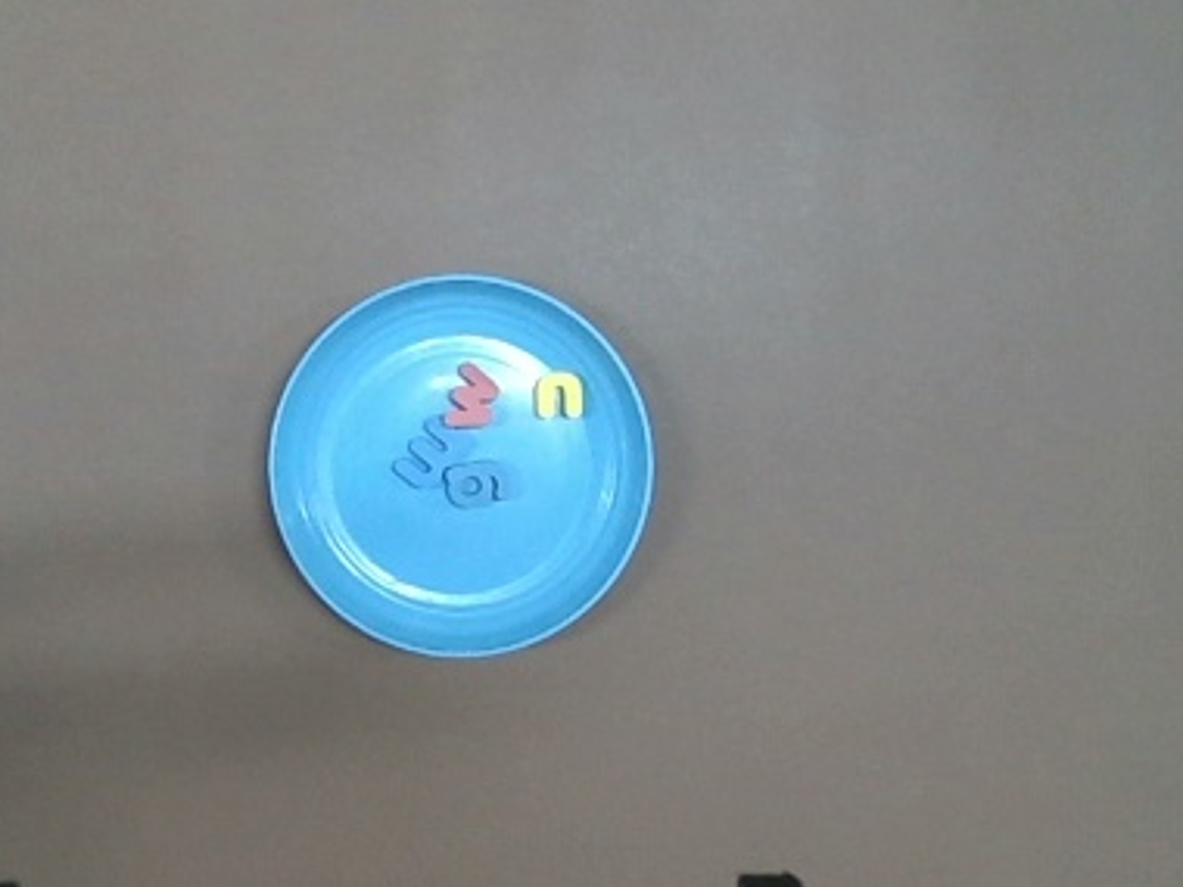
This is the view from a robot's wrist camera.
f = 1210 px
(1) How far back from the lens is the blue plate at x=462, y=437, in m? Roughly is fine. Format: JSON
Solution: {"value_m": 0.64}
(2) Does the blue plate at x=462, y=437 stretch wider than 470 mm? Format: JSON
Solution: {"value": false}
